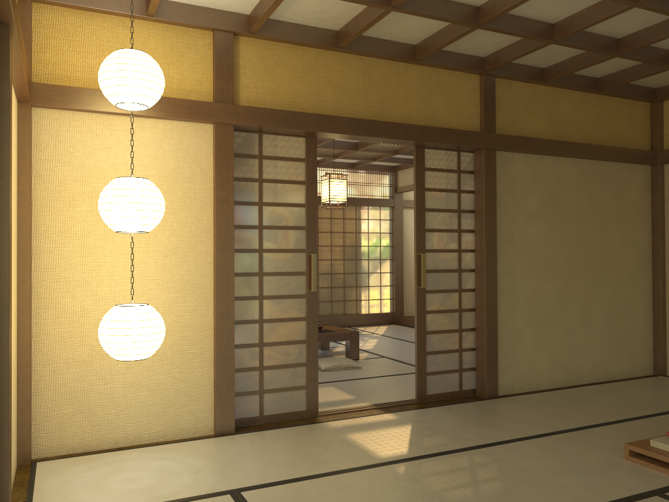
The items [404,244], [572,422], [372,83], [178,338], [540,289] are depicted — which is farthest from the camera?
[404,244]

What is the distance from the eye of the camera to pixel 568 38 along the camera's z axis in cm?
449

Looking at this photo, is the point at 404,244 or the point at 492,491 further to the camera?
the point at 404,244

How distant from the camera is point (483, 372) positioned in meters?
5.18

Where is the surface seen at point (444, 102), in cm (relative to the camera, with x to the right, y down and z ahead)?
(96, -129, 506)

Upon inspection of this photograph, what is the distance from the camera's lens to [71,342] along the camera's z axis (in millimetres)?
3764

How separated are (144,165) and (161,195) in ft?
2.65

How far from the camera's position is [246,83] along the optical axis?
4290 millimetres

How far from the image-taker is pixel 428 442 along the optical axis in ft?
12.9

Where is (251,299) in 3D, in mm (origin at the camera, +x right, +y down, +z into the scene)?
(-630, 371, 4417)

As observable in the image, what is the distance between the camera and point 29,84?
11.4ft

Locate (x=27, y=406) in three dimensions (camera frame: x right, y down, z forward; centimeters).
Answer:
(-189, 96, 356)

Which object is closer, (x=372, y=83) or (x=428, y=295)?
(x=372, y=83)

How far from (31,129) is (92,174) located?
0.44 m

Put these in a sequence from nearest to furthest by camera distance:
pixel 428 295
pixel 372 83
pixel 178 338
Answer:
pixel 178 338
pixel 372 83
pixel 428 295

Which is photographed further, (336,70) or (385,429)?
(336,70)

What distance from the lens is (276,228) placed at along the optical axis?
4509mm

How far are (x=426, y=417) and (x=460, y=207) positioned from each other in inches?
74.5

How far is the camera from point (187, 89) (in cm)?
411

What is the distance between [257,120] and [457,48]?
1.92m

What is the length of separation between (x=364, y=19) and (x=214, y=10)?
1.07m

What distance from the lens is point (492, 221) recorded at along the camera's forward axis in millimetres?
5201

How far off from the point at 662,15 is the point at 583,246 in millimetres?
2240
